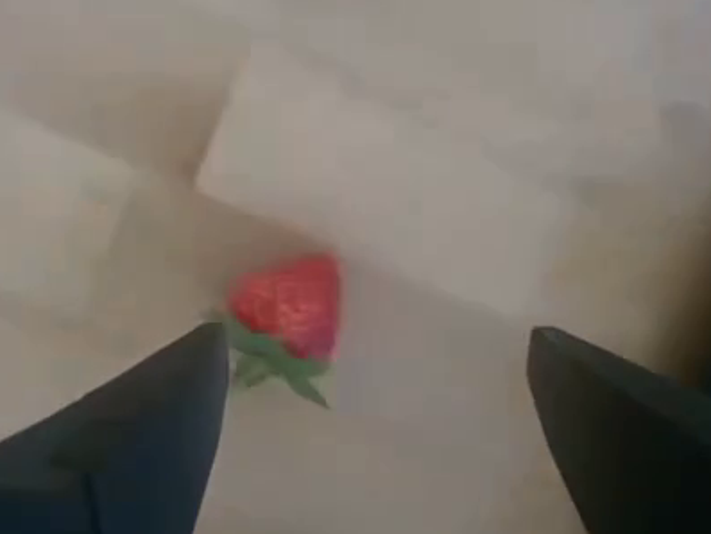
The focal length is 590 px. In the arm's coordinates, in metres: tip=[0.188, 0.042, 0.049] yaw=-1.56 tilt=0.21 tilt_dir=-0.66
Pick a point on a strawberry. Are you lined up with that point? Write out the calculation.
Strawberry: pixel (285, 309)
Going straight down, the gripper lands at: (347, 272)
Offset right in the image ≈ -0.019 m
Offset up in the image ≈ -0.002 m
Image right, in the arm's axes = (cos(yaw), sin(yaw)) = (cos(-1.56), sin(-1.56)) = (0.011, -1.000)
Image up, in the arm's axes = (-sin(yaw), cos(yaw)) = (1.000, 0.011)
Move = offset right × image right + offset up × image up = -0.019 × (0.011, -1.000) + (-0.002) × (1.000, 0.011) = (-0.002, 0.019) m
Target = tip + move = (0.188, 0.042) + (-0.002, 0.019) = (0.186, 0.061) m
Length of the move = √((-0.002)² + 0.019²) = 0.019 m
Lined up (within 0.02 m)? 0.019 < 0.02, so yes
